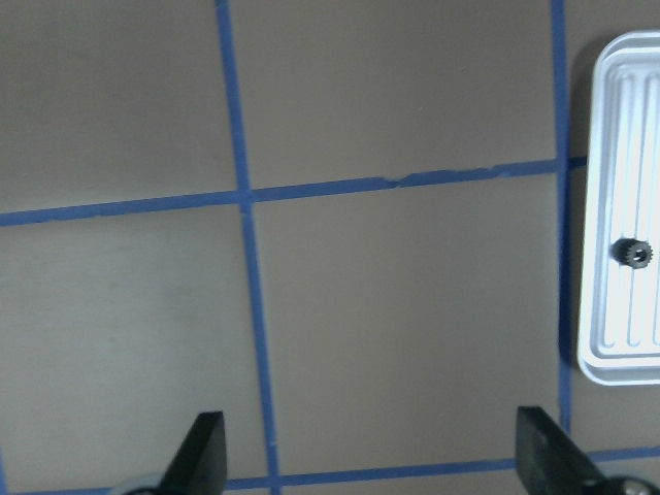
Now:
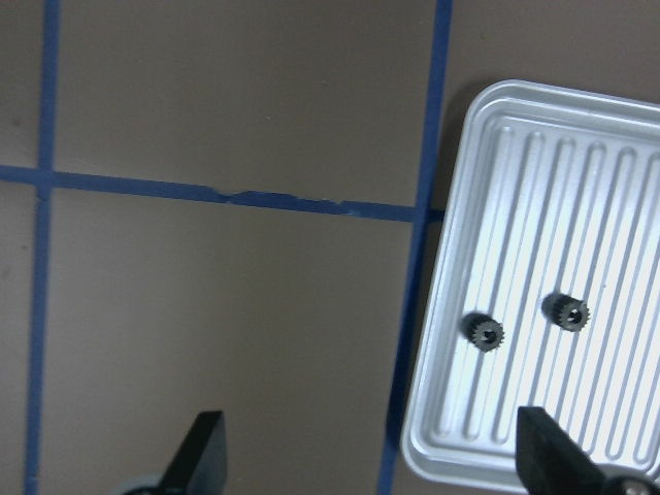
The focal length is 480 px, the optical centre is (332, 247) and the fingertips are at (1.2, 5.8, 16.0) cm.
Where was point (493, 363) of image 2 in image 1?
[646, 277]
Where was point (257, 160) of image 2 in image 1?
[416, 146]
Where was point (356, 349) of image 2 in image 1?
[523, 289]
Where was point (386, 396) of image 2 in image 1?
[554, 324]
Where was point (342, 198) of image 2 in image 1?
[493, 163]
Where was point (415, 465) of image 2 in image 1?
[592, 376]
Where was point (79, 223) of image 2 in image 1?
[278, 228]
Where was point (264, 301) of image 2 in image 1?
[439, 265]
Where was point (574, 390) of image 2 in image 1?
out of view
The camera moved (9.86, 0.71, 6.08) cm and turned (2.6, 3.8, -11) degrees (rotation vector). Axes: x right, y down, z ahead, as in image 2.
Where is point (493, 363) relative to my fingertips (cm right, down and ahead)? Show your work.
Match in image 1: (646, 277)
Lens distortion: small
Without the rotation = (646, 277) rotated by (-2.6, -3.8, 11) degrees = (591, 352)
Parallax in x = 591 − 493 = 98 px
Pixels from centre = 591 − 332 = 259 px
Depth = (focal length × move right − pixels from centre × move ahead) ÷ parallax = (480 × 9.86 − 259 × 6.08) ÷ 98 = (4732.8 − 1574.72) ÷ 98 = 3158.08 ÷ 98 = 32.2 cm
Right of the camera = (x − centre x) × depth ÷ focal length = (493 − 332) × 32.2 ÷ 480 = 10.8 cm
Down from the camera = (y − centre y) × depth ÷ focal length = (363 − 247) × 32.2 ÷ 480 = 7.8 cm
Offset = (right, down, depth) − fingertips = (10.8, 7.8, 32.2) − (1.2, 5.8, 16.0) = (9.6, 2.0, 16.2) cm
Between the fingers? no
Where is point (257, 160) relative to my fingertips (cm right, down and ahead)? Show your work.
Match in image 1: (416, 146)
Lens distortion: small
Without the rotation = (416, 146) rotated by (-2.6, -3.8, 11) degrees = (398, 184)
Parallax in x = 398 − 257 = 141 px
Pixels from centre = 398 − 332 = 66 px
Depth = (focal length × move right − pixels from centre × move ahead) ÷ parallax = (480 × 9.86 − 66 × 6.08) ÷ 141 = (4732.8 − 401.28) ÷ 141 = 4331.52 ÷ 141 = 30.7 cm
Right of the camera = (x − centre x) × depth ÷ focal length = (257 − 332) × 30.7 ÷ 480 = -4.8 cm
Down from the camera = (y − centre y) × depth ÷ focal length = (160 − 247) × 30.7 ÷ 480 = -5.6 cm
Offset = (right, down, depth) − fingertips = (-4.8, -5.6, 30.7) − (1.2, 5.8, 16.0) = (-6.0, -11.4, 14.7) cm
Between the fingers? no
